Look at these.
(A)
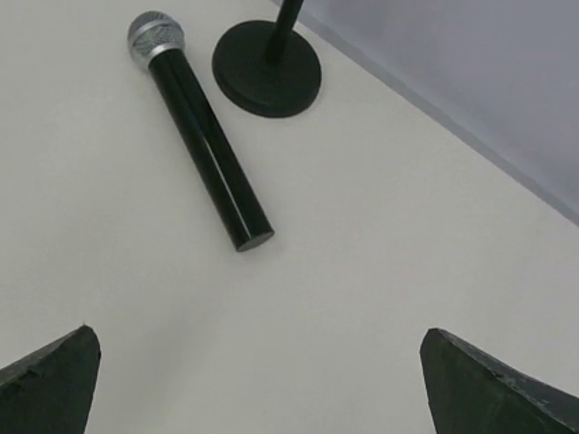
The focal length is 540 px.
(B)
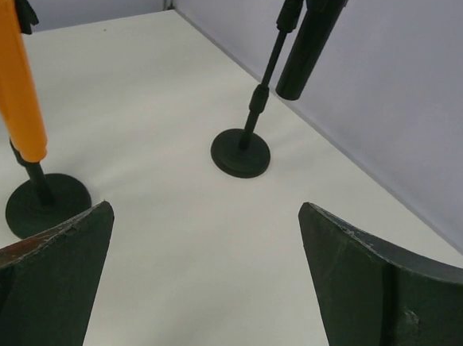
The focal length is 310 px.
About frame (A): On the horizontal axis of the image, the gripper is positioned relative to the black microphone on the right.
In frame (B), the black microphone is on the right.
